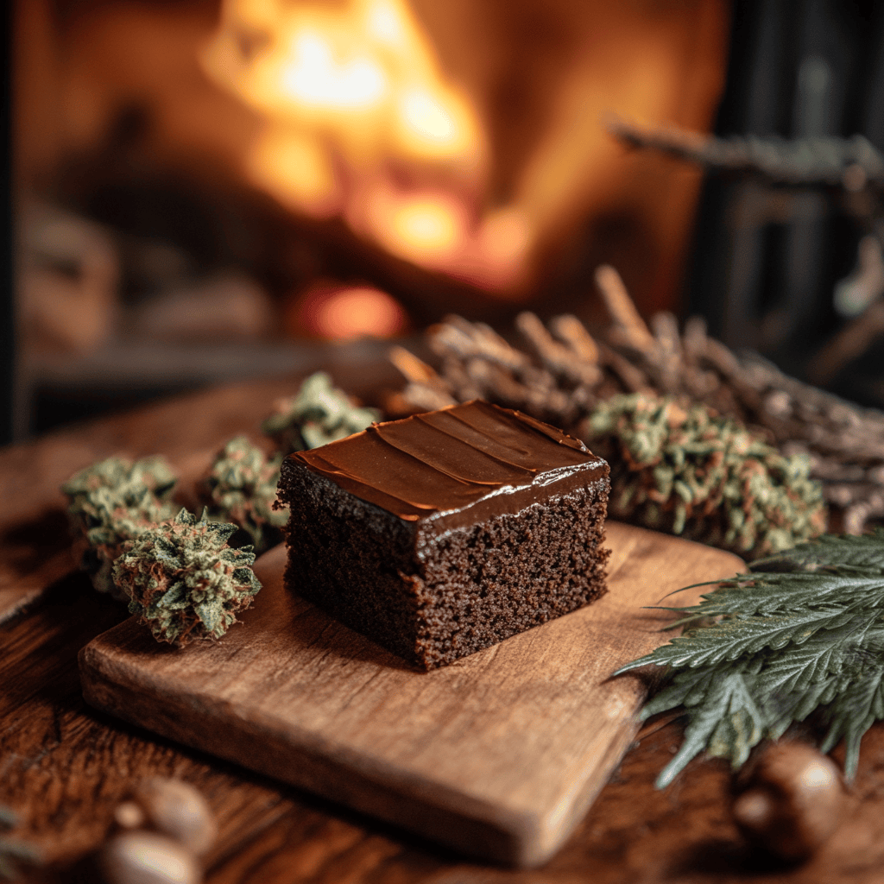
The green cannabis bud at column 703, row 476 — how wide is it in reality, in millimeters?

Approximately 30 millimeters

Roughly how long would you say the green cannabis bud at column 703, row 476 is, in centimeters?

Approximately 6.3 centimeters

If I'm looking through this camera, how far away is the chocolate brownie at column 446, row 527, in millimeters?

Approximately 278 millimeters

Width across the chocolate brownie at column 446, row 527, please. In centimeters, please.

Approximately 5.3 centimeters

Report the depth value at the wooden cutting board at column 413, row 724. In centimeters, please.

Approximately 26.5 centimeters

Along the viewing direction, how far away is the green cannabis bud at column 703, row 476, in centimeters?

Approximately 32.7 centimeters

